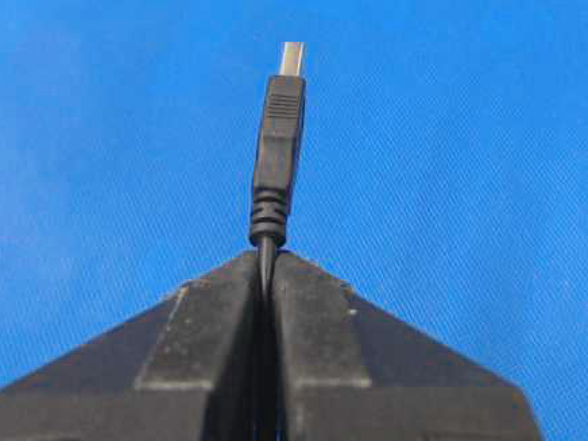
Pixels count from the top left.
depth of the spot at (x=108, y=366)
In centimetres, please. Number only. 8.8
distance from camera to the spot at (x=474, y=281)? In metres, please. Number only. 0.255
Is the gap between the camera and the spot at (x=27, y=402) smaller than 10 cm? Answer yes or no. yes
